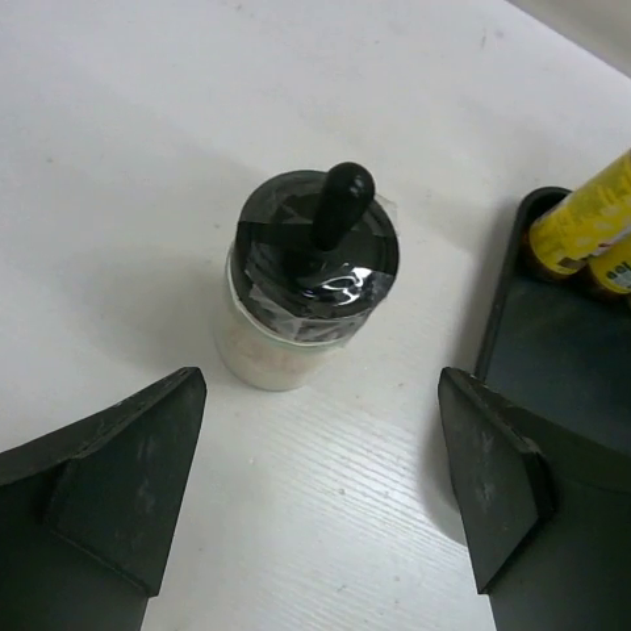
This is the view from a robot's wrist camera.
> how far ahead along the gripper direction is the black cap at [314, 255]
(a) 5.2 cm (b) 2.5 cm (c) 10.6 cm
(a) 5.2 cm
